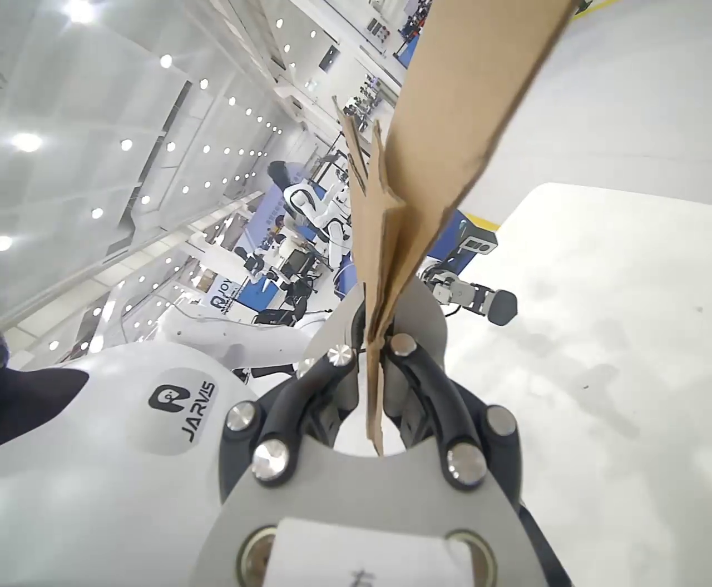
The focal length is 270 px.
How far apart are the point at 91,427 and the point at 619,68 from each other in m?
3.08

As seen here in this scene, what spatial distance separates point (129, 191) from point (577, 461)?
5591 mm

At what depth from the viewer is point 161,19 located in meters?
2.94

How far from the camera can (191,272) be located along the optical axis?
542.5 centimetres

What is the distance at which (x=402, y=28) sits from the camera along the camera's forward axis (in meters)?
4.78

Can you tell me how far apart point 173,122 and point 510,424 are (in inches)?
226.10

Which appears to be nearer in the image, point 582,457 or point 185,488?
point 185,488

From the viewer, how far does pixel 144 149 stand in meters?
3.78

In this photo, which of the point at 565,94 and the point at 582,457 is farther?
the point at 565,94

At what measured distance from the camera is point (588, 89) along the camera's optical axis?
194.9 cm

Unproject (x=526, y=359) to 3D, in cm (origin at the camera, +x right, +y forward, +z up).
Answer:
(33.7, 55.4, -17.0)

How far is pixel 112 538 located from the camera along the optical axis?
152 mm

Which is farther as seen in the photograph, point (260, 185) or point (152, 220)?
point (260, 185)

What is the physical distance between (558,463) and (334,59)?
7584 mm

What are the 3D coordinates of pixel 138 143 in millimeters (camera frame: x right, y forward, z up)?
(-3365, 3622, 1987)

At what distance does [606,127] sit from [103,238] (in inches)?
238.69

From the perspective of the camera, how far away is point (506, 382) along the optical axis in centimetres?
55.9

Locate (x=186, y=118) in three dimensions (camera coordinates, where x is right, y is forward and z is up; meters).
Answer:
(-3.091, 4.298, 2.753)

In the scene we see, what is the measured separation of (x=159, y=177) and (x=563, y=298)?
5.86 meters

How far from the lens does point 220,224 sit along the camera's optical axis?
6.07 meters

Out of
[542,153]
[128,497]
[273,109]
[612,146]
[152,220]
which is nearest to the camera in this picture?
[128,497]

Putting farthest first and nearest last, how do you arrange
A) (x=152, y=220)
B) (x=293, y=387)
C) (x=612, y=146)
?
1. (x=152, y=220)
2. (x=612, y=146)
3. (x=293, y=387)

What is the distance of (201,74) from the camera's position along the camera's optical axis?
4.08 m
